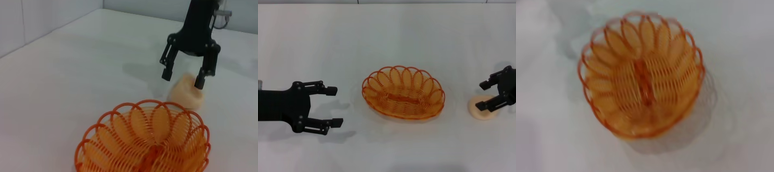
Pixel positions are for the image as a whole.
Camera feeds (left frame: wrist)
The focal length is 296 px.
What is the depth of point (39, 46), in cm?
66.5
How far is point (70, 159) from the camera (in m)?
0.37
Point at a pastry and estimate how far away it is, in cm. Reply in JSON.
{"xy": [185, 93], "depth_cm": 48.3}
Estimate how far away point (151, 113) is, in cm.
41.6
